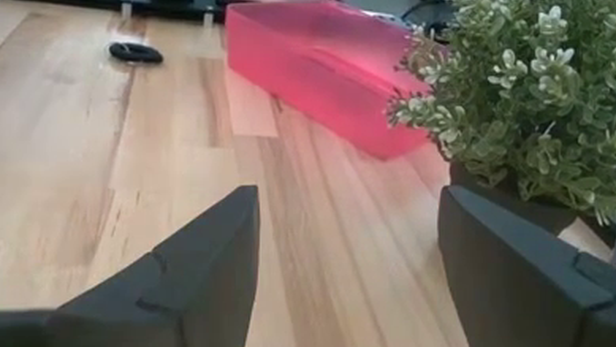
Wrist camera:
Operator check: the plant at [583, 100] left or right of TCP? Right for the plant at [583, 100].
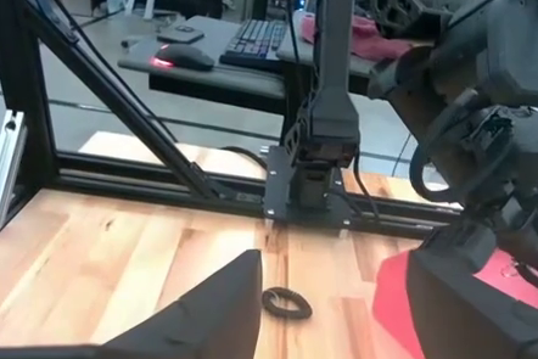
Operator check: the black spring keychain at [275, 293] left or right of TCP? Left for the black spring keychain at [275, 293].
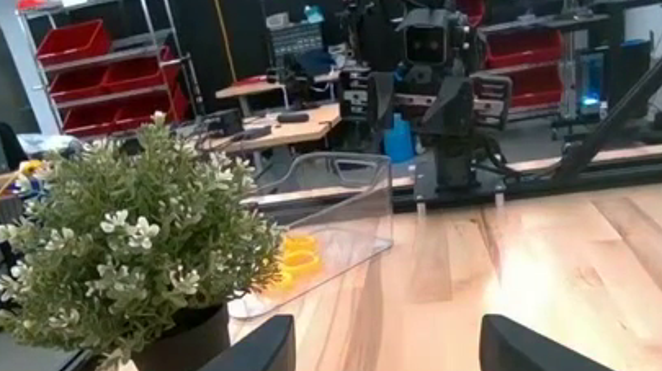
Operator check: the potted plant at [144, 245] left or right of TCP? Left for the potted plant at [144, 245].
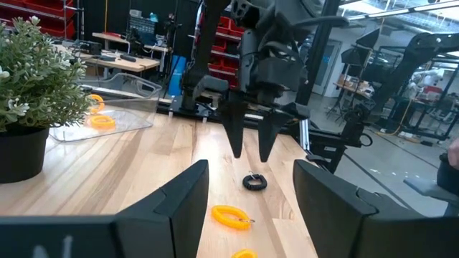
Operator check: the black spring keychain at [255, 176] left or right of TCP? Right for the black spring keychain at [255, 176].
